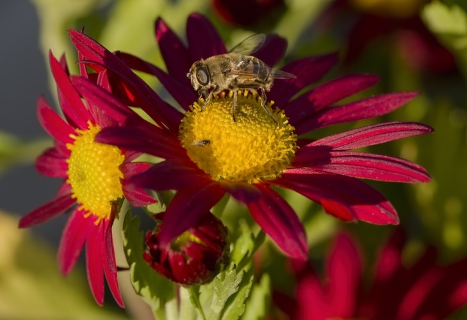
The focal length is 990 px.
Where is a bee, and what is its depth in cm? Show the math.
Location: (235, 73)
Endpoints: (188, 77), (293, 74)
Span in pixels = √((293 - 188)² + (77 - 74)²) = 105 px
Physical span ≈ 1.3 cm
Depth = focal length · physical span / span in pixels = 990 · 1.3 / 105 = 12.3 cm
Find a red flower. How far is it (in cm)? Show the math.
Location: (259, 144)
Endpoints: (75, 45), (426, 180)
Span in pixels = √((426 - 75)² + (180 - 45)²) = 376 px
Physical span ≈ 4.7 cm
Depth = focal length · physical span / span in pixels = 990 · 4.7 / 376 = 12.4 cm
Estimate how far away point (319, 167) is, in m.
0.124
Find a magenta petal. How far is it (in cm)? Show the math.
Location: (362, 165)
Endpoints: (296, 156), (428, 175)
Span in pixels = √((428 - 296)² + (175 - 156)²) = 133 px
Physical span ≈ 1.6 cm
Depth = focal length · physical span / span in pixels = 990 · 1.6 / 133 = 11.9 cm
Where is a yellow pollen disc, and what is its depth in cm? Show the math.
Location: (238, 139)
Endpoints: (179, 128), (294, 151)
Span in pixels = √((294 - 179)² + (151 - 128)²) = 117 px
Physical span ≈ 1.5 cm
Depth = focal length · physical span / span in pixels = 990 · 1.5 / 117 = 12.7 cm
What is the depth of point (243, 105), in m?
0.129
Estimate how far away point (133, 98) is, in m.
0.121
